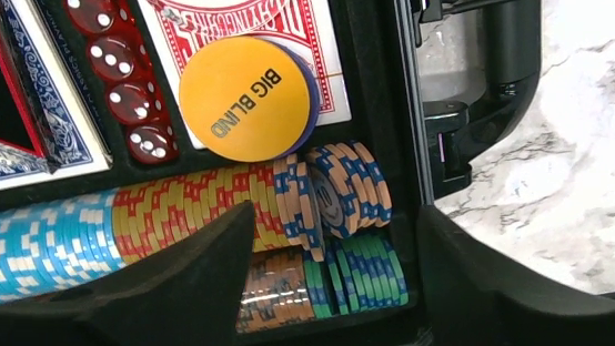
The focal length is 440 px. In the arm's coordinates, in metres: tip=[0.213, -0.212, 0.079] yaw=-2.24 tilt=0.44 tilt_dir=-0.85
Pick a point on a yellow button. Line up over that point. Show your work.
Yellow button: pixel (244, 93)
Going straight down, the gripper lands at: (333, 184)
Error right in the image ≈ -0.032 m
Error up in the image ≈ 0.035 m
Image right, in the arm's axes = (cos(yaw), sin(yaw)) = (cos(-2.24), sin(-2.24)) = (-0.620, -0.784)
Image up, in the arm's axes = (-sin(yaw), cos(yaw)) = (0.784, -0.620)
Move = error right * image right + error up * image up = -0.032 * (-0.620, -0.784) + 0.035 * (0.784, -0.620) = (0.047, 0.003) m
Goal = tip + move = (0.213, -0.212) + (0.047, 0.003) = (0.260, -0.209) m
Length of the move = sqrt(0.047^2 + 0.003^2) = 0.047 m
Lined up already (within 0.02 m)? 0.047 >= 0.02, so no
